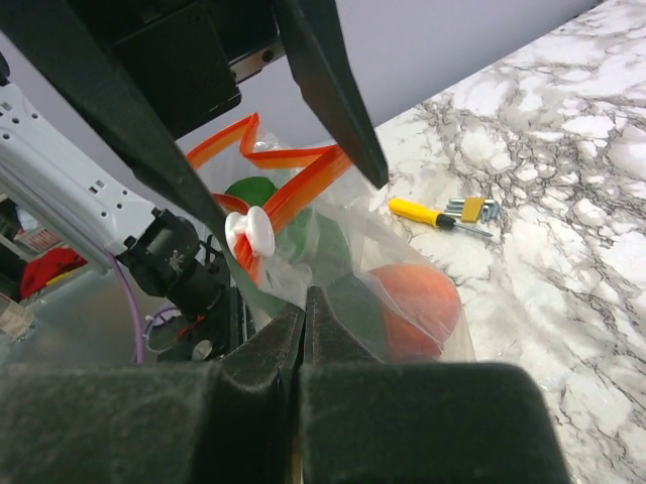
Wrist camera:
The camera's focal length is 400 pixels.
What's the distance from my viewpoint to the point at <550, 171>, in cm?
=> Estimated at 43.9 cm.
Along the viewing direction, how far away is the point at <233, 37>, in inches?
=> Depth: 6.6 in.
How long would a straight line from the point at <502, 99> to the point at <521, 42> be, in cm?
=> Straight line: 22.1 cm.
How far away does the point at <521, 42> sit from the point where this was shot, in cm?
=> 71.1 cm or so.
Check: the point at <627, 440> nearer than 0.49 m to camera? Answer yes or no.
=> Yes.
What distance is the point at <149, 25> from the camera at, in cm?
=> Close to 13.7 cm.
